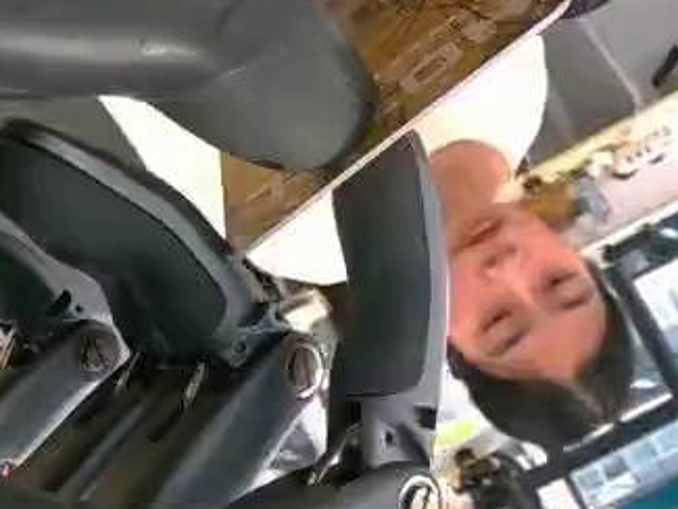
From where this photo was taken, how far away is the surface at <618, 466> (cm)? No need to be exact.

It's about 567cm away.

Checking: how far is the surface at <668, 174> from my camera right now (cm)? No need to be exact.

Maybe 308cm.

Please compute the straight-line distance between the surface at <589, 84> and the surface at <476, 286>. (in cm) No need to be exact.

Close to 247cm.

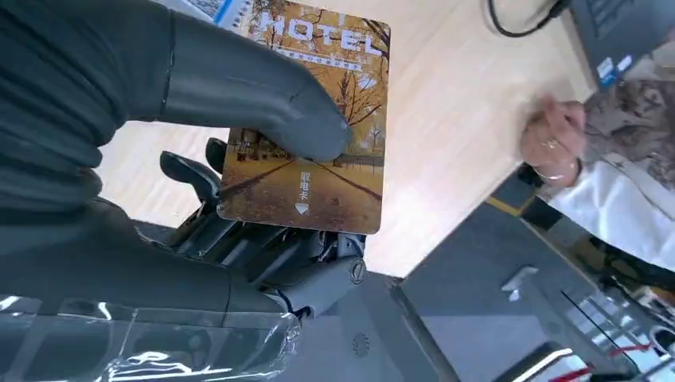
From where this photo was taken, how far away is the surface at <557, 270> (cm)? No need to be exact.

It's about 353cm away.

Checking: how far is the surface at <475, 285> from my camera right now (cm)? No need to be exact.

Maybe 286cm.

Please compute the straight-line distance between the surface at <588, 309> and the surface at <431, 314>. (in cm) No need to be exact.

Close to 352cm.

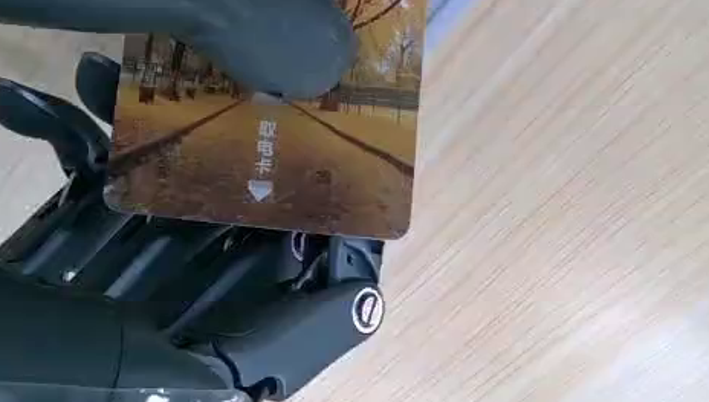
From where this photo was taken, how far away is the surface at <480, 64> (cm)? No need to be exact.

It's about 19cm away.

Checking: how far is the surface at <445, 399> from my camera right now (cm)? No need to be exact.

Maybe 29cm.

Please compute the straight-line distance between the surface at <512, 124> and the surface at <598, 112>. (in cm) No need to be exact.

Close to 3cm.

